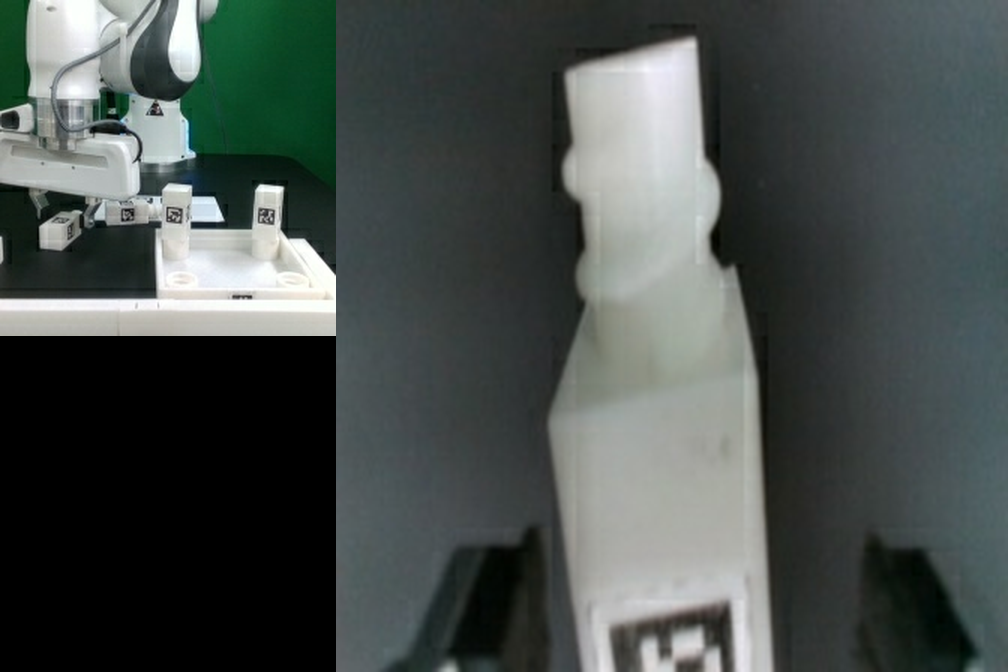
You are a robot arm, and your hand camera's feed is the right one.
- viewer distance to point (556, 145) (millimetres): 93
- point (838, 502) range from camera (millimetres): 106
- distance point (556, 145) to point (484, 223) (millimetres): 18
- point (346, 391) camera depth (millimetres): 103
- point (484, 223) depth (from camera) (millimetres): 96
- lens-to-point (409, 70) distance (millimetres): 90
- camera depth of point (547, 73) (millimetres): 90
